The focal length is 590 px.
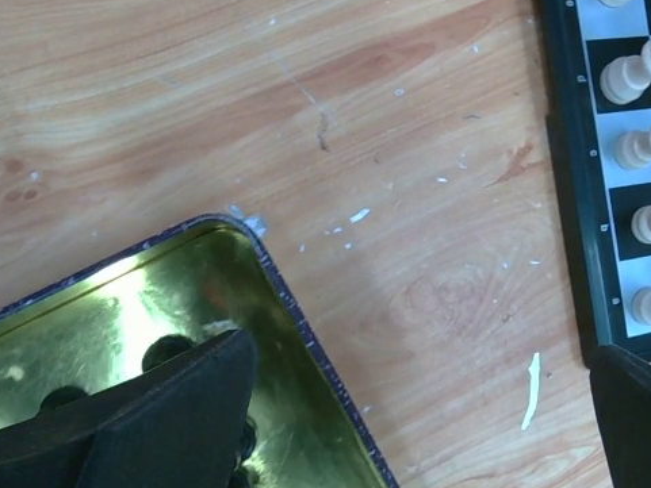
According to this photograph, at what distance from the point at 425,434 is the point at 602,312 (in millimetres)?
91

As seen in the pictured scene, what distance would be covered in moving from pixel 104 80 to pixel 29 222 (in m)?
0.06

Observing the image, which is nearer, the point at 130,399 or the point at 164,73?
the point at 130,399

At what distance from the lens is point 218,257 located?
22.9cm

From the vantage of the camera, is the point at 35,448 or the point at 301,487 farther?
the point at 301,487

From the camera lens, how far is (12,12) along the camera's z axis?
23.3 cm

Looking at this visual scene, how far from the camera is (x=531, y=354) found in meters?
0.24

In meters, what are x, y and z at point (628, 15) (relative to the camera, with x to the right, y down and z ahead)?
(0.130, -0.099, 0.238)

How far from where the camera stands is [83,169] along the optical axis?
0.762ft

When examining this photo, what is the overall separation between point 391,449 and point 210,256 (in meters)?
0.11

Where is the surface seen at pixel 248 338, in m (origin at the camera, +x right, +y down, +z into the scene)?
(-0.019, 0.024, 0.151)

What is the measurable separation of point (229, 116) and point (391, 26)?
7.7 cm

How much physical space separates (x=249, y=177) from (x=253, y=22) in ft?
0.20

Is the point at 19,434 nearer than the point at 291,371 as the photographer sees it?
Yes

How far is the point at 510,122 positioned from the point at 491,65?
0.084 feet

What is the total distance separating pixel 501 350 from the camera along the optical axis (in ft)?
0.80

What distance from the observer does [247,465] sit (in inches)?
8.91

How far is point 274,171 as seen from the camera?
0.24 meters

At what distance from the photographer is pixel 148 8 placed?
0.24 meters

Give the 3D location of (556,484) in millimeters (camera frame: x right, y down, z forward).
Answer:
(102, 107, 241)

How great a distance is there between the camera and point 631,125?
0.24 m

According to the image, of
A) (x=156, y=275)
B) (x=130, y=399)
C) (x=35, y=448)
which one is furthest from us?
(x=156, y=275)

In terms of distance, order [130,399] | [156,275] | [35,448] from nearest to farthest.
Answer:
1. [35,448]
2. [130,399]
3. [156,275]
